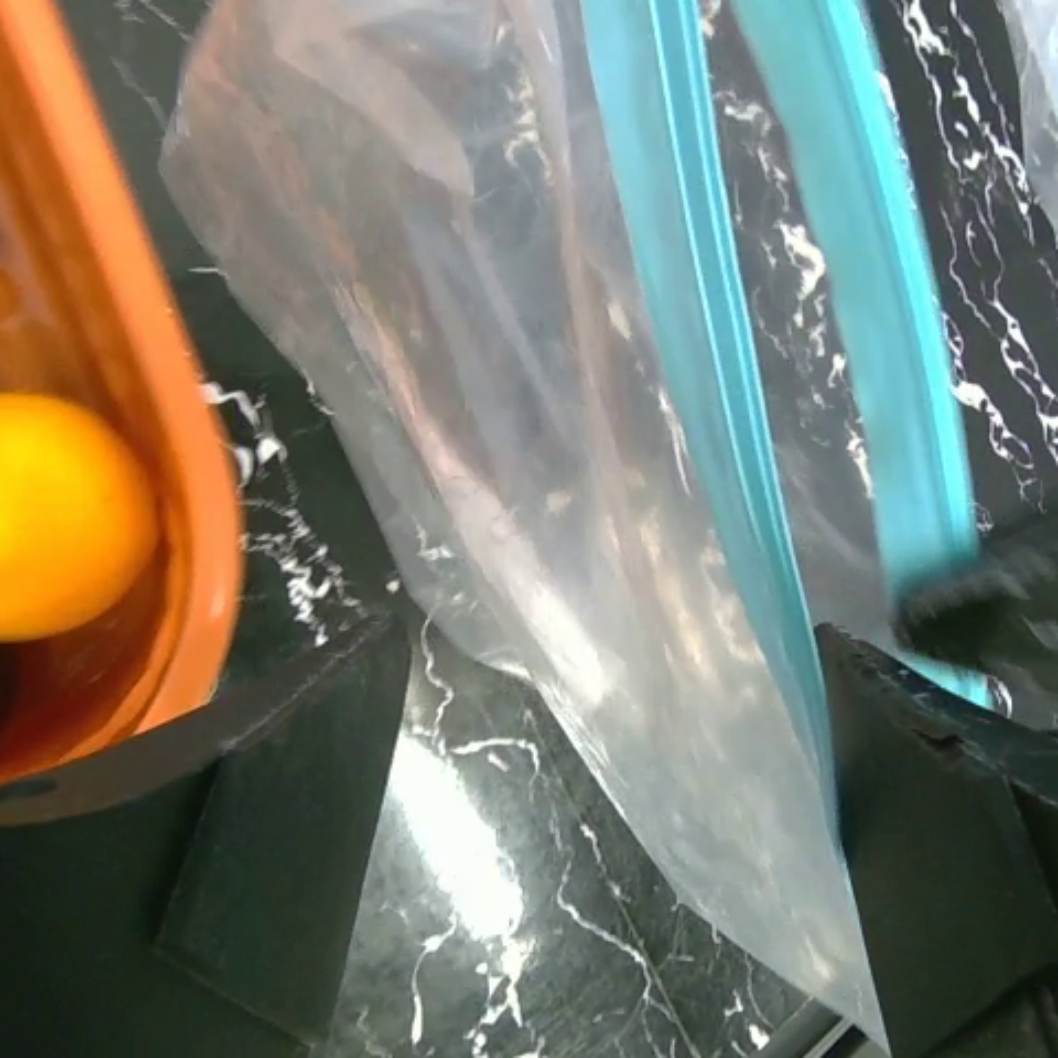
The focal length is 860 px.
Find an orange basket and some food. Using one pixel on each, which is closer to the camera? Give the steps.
Orange basket: at (73, 303), depth ≈ 27.0 cm
Food: at (34, 523), depth ≈ 20.5 cm
Comparison: 20.5 < 27.0
Closer to the camera: food
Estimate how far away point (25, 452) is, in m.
0.208
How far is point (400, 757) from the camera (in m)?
0.355
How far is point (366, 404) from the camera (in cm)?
35.9
